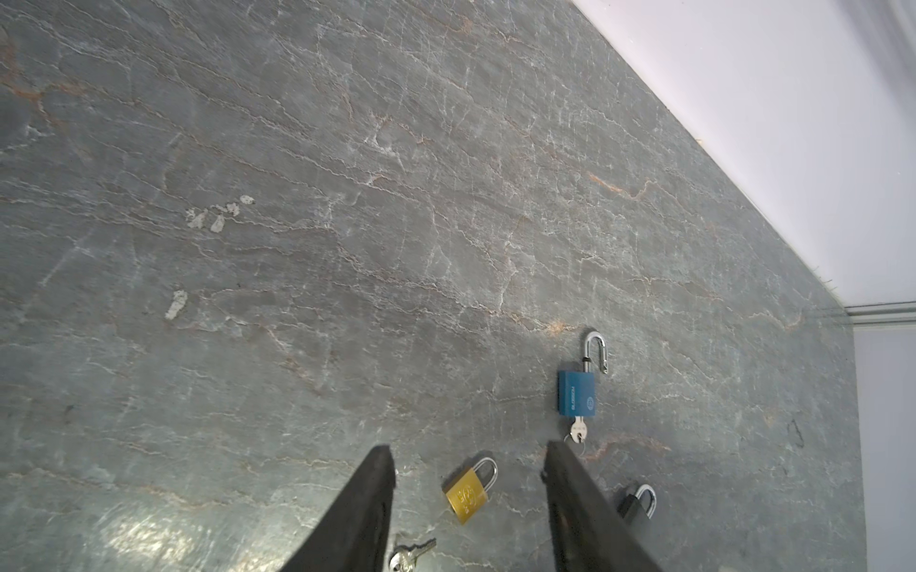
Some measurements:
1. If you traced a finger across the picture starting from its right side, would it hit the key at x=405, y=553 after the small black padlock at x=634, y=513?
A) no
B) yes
B
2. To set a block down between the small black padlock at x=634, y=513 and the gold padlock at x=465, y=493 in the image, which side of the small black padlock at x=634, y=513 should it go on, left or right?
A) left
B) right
A
